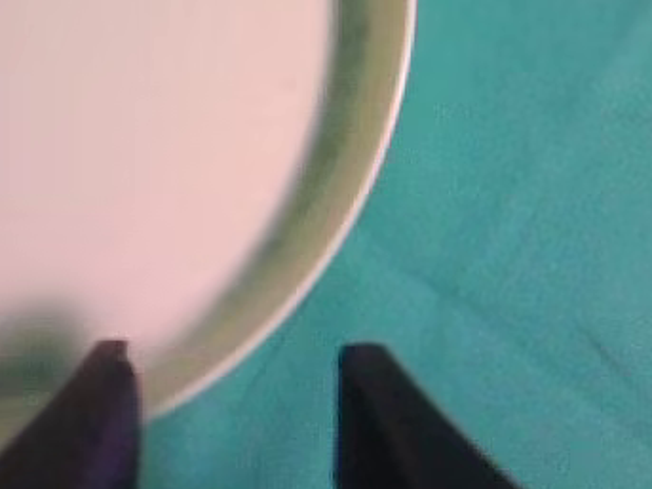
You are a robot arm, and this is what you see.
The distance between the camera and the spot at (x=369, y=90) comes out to 20.2cm.
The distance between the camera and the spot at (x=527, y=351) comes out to 21.7cm.
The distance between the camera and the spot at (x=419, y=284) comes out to 21.9cm.
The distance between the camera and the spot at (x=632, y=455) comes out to 21.7cm.
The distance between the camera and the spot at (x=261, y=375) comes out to 22.0cm.
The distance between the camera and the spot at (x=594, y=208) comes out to 21.7cm.
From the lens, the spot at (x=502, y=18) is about 21.8cm away.
